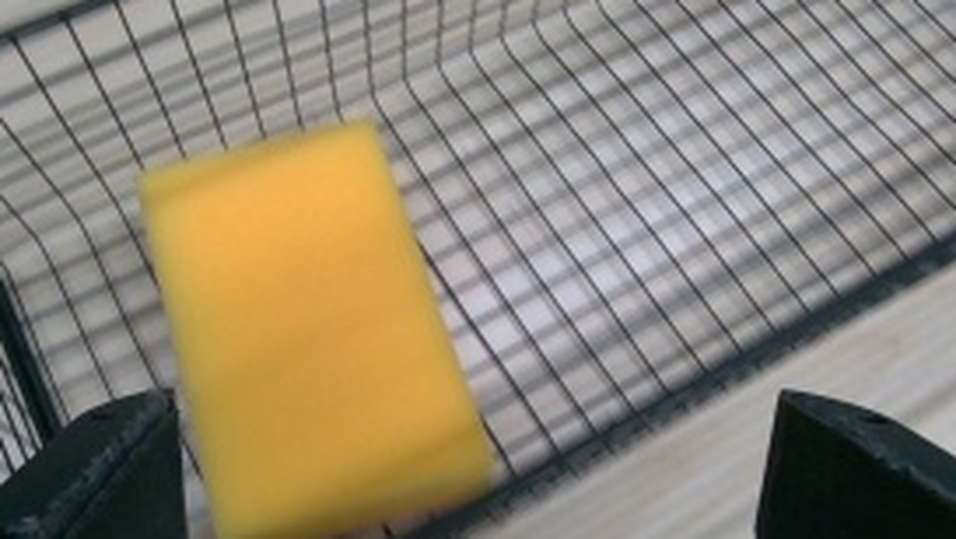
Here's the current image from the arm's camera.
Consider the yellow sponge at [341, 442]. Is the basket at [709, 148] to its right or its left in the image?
Right.
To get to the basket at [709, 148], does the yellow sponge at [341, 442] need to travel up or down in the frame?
Up.
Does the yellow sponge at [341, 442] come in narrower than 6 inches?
Yes.
